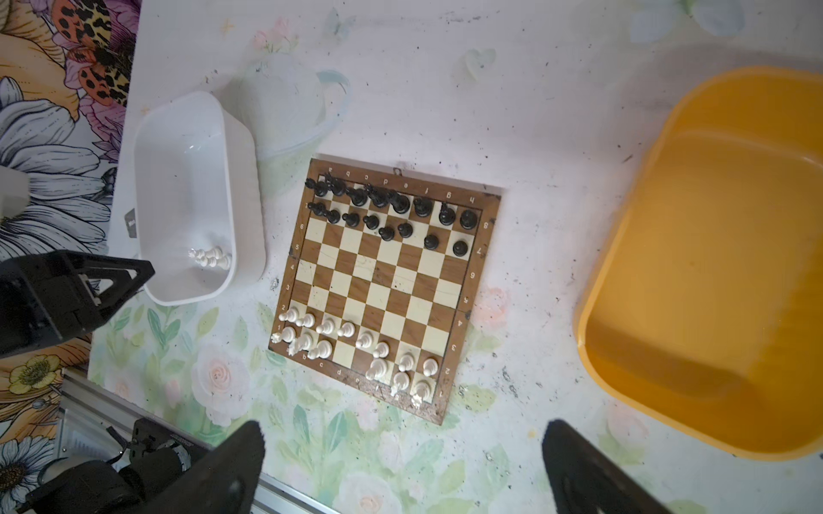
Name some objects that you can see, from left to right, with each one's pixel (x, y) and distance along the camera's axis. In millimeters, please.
1. white plastic container: [196, 182], 440 mm
2. black chess piece: [358, 197], 331 mm
3. white chess piece: [378, 367], 321 mm
4. white chess piece: [400, 381], 316 mm
5. black chess piece: [400, 203], 316 mm
6. white chess piece: [406, 363], 313 mm
7. wooden chess board: [415, 291], 324 mm
8. black chess piece: [423, 207], 307 mm
9. white chess piece: [430, 367], 308 mm
10. black chess piece: [447, 215], 302 mm
11. black chess piece: [468, 219], 290 mm

